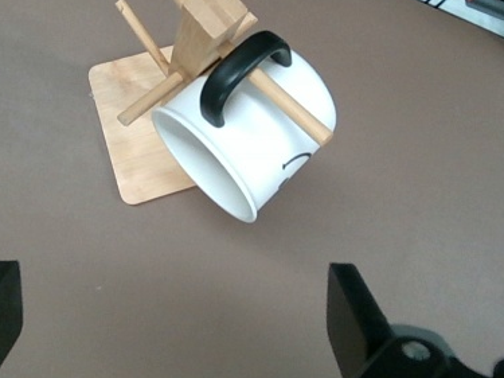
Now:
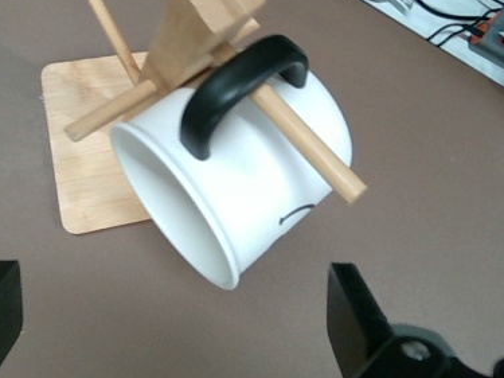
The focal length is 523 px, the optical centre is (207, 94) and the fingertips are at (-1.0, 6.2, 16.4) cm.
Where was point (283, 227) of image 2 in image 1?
[287, 172]
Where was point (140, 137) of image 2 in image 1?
[174, 117]
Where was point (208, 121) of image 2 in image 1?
[219, 99]
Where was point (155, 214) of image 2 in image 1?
[192, 174]
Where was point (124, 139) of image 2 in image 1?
[162, 119]
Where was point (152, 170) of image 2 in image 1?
[185, 140]
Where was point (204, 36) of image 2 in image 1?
[208, 41]
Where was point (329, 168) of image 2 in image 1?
[308, 125]
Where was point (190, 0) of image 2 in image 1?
[194, 18]
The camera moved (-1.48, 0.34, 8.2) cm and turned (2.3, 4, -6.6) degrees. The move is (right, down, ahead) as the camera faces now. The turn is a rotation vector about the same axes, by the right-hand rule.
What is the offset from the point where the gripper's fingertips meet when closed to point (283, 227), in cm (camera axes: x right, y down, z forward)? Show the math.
Match in image 1: (287, 172)
Lens distortion: small
Without the rotation = (287, 172) rotated by (-2.3, -4, 6.6) degrees = (240, 199)
Parallax in x = 240 - 283 = -43 px
Pixels from centre = 240 - 207 = 33 px
Depth = (focal length · move right - pixels from centre · move ahead) / parallax = (523 · (-1.48) - 33 · 8.2) / (-43) = (-774.04 - 270.6) / (-43) = -1044.64 / (-43) = 24.3 cm
Right of the camera = (x - centre x) · depth / focal length = (283 - 207) · 24.3 / 523 = 3.5 cm
Down from the camera = (y - centre y) · depth / focal length = (227 - 94) · 24.3 / 523 = 6.2 cm
From the fingertips = (right, down, depth) - fingertips = (3.5, 6.2, 24.3) - (-1.0, 6.2, 16.4) = (4.5, 0.0, 7.9) cm
Is that point where the fingertips would close? no
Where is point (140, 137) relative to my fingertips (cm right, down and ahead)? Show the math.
Match in image 1: (174, 117)
Lens distortion: small
Without the rotation = (174, 117) rotated by (-2.3, -4, 6.6) degrees = (133, 132)
Parallax in x = 133 - 140 = -7 px, too small to triangulate
Depth by eye ≈ 22.5 cm
Right of the camera = (x - centre x) · depth / focal length = (140 - 207) · 22.5 / 523 = -2.9 cm
Down from the camera = (y - centre y) · depth / focal length = (137 - 94) · 22.5 / 523 = 1.8 cm
From the fingertips = (right, down, depth) - fingertips = (-2.9, 1.8, 22.5) - (-1.0, 6.2, 16.4) = (-1.9, -4.4, 6.1) cm
Is that point where the fingertips would close? no
